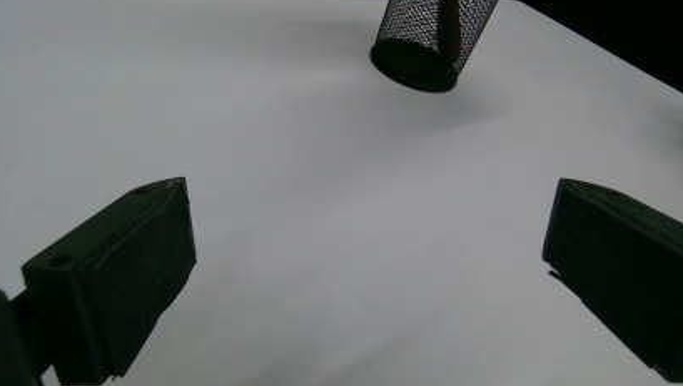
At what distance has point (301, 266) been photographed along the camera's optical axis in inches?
6.45

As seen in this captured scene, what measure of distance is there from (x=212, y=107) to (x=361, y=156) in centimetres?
9.6

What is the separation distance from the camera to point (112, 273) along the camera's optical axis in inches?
2.46

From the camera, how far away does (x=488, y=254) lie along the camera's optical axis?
198mm

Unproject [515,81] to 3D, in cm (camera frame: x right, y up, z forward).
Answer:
(18.2, 11.7, 37.4)

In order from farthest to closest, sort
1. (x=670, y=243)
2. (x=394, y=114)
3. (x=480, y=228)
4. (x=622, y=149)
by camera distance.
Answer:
(x=622, y=149), (x=394, y=114), (x=480, y=228), (x=670, y=243)

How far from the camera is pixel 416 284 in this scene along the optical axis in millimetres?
172

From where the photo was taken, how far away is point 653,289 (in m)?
0.07

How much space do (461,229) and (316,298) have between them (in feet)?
0.32

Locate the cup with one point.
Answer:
(430, 32)

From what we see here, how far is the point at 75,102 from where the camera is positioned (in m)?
0.20

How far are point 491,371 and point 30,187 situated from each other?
211mm

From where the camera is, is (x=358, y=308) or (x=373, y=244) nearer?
(x=358, y=308)

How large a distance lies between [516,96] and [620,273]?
0.32 m

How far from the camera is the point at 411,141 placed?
9.93 inches

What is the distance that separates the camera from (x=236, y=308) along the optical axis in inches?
5.65

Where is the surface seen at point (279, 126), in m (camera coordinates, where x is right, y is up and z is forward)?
(-0.038, 0.042, 0.227)

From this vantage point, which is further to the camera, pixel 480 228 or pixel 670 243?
pixel 480 228
